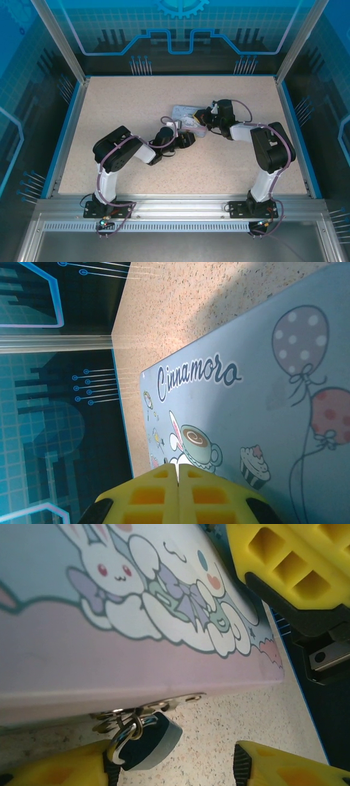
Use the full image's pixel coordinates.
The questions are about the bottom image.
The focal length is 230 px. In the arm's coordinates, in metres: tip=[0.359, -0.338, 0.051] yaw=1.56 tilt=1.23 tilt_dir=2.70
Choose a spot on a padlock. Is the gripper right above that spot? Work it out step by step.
Padlock: at (155, 740)
Going straight down, the gripper lands at: (168, 753)
Offset right in the image ≈ -0.010 m
Offset up in the image ≈ 0.003 m
Image right, in the arm's axes = (cos(yaw), sin(yaw)) = (cos(1.56), sin(1.56)) = (0.011, 1.000)
Image up, in the arm's axes = (-sin(yaw), cos(yaw)) = (-1.000, 0.011)
Move = offset right × image right + offset up × image up = -0.010 × (0.011, 1.000) + 0.003 × (-1.000, 0.011) = (-0.003, -0.010) m
New position = tip + move = (0.359, -0.338) + (-0.003, -0.010) = (0.356, -0.348) m
Distance to move = √((-0.003)² + (-0.010)²) = 0.010 m
Lined up (within 0.02 m)? 0.010 < 0.02, so yes
